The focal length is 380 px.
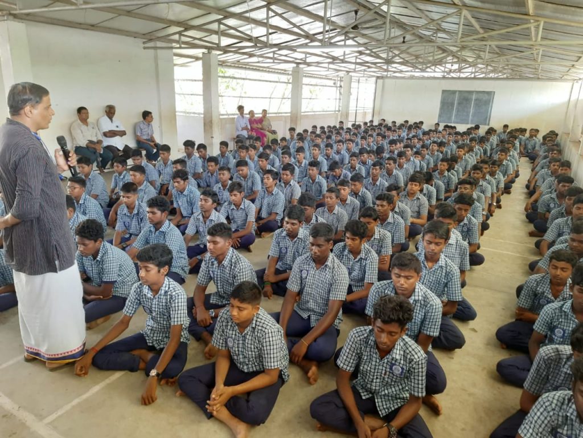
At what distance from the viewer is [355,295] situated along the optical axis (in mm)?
3680

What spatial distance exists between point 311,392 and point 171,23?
8675mm

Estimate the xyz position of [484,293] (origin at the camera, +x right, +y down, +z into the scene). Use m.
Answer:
(2.28, 0.88, 4.48)

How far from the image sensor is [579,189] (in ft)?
16.6

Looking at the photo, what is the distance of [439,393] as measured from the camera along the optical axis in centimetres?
283

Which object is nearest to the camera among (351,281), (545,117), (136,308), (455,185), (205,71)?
(136,308)

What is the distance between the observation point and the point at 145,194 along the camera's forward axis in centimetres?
581

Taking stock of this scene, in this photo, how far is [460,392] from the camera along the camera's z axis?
2912 mm

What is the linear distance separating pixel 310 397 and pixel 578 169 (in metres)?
8.20

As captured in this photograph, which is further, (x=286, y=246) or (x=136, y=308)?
(x=286, y=246)

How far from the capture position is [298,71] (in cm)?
1489

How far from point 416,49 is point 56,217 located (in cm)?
1445

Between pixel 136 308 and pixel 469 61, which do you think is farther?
pixel 469 61

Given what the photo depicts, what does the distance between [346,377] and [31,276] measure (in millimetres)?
2296

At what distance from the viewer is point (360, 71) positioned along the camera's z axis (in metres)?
18.3

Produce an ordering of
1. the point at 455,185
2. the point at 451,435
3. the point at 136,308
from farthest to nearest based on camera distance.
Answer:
1. the point at 455,185
2. the point at 136,308
3. the point at 451,435

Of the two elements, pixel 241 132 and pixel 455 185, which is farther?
pixel 241 132

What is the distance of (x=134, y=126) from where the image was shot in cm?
989

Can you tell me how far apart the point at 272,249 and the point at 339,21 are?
27.1 ft

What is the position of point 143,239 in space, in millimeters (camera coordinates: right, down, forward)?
(-1635, 224, 4207)

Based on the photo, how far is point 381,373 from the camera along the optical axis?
2404 mm

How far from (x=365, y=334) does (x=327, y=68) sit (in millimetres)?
15993

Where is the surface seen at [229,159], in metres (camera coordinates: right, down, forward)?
(-1.36, -1.31, 8.35)
